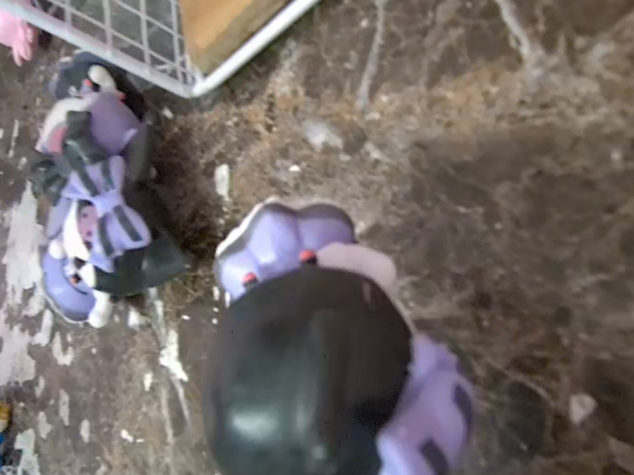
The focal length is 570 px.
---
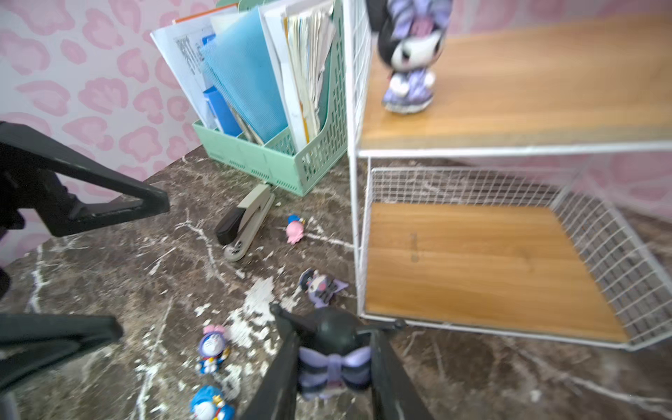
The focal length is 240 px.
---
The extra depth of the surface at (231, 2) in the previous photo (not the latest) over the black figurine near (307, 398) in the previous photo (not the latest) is 102 mm.
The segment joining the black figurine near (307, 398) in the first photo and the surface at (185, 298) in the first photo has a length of 124 mm.
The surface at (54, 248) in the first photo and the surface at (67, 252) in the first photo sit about 5 mm from each other.
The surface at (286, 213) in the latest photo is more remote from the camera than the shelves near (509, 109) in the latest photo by 319 mm.
